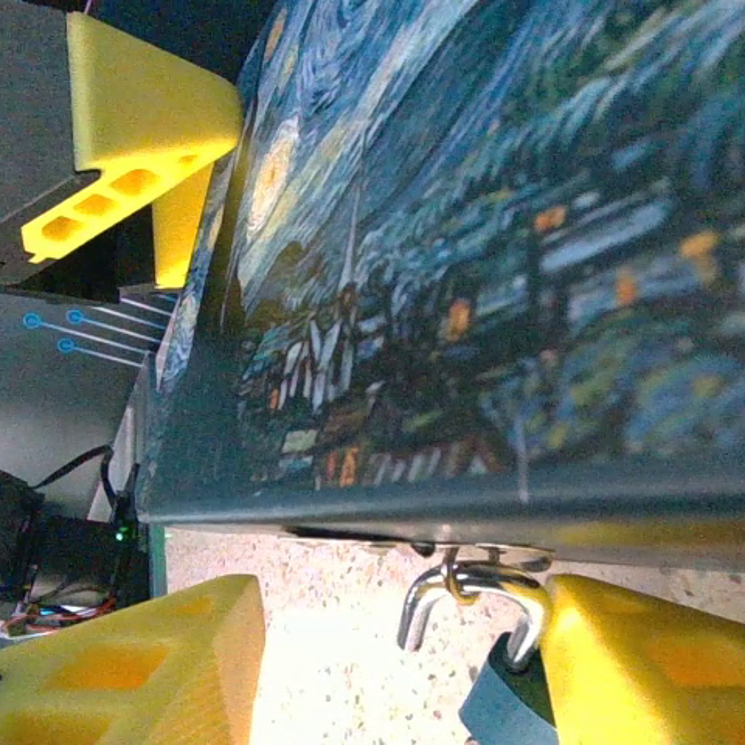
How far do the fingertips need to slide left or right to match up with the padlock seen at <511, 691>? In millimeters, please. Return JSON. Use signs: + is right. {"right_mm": 17}
